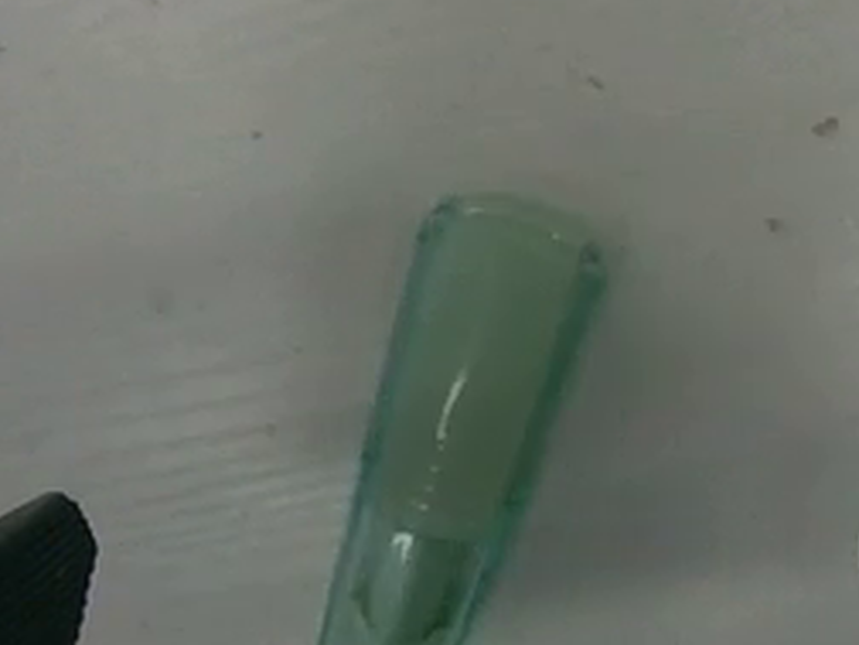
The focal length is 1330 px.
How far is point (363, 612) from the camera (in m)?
0.196
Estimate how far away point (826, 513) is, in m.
0.197
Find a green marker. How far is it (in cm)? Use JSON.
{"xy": [499, 302], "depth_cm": 18.1}
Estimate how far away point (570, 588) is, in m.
0.203
